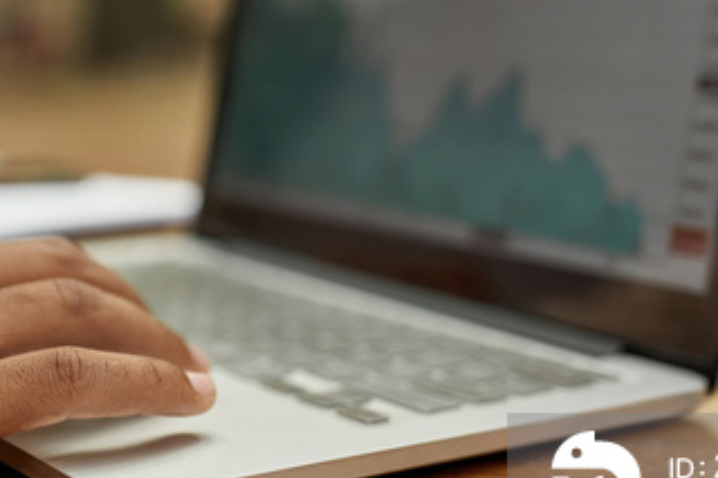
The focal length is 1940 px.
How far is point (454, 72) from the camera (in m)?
0.649
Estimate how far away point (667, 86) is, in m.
0.571
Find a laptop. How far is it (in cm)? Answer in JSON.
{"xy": [476, 115], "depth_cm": 63.7}
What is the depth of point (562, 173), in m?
0.602
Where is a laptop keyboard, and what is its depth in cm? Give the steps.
Pixel: (342, 351)
Endpoints: (122, 270), (606, 378)
Size in pixels = sqrt((606 - 122)^2 + (378 - 270)^2) = 496 px
Physical size: about 14.5 cm
Depth = focal length * physical size / size in pixels = 1940 * 14.5 / 496 = 56.7 cm
